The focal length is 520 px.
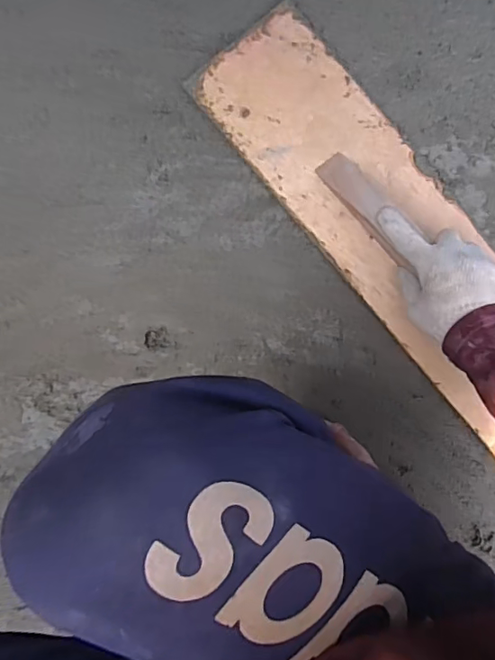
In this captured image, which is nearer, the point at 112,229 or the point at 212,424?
the point at 212,424

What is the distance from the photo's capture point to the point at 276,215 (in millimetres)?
603

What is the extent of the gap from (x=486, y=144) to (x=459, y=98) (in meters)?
0.06

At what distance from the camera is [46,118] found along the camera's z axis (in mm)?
652

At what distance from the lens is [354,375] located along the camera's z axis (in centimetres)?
59.2

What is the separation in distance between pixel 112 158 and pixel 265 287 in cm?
22.9

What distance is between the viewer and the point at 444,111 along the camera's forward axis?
1.834 ft

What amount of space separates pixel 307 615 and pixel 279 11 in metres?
0.60

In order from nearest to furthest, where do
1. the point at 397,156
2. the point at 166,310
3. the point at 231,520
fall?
the point at 231,520 → the point at 397,156 → the point at 166,310

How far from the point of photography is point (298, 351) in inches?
23.92

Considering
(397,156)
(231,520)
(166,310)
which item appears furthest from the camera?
(166,310)

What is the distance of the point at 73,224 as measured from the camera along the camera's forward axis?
646 mm

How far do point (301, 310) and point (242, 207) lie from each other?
137 mm

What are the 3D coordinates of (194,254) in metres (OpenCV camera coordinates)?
(-0.051, -0.089, 0.629)

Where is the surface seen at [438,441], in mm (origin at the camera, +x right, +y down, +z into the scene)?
(231, 132, 581)

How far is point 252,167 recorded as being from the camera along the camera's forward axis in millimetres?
602

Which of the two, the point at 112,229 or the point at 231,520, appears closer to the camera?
the point at 231,520

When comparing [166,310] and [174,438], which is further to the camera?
[166,310]

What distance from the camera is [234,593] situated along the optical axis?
0.778 feet

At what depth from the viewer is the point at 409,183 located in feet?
1.84

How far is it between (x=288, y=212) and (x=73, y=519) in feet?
1.43

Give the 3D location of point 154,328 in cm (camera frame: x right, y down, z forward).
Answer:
(-9.8, -0.3, 64.6)

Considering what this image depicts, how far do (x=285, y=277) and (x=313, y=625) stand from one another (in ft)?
1.34
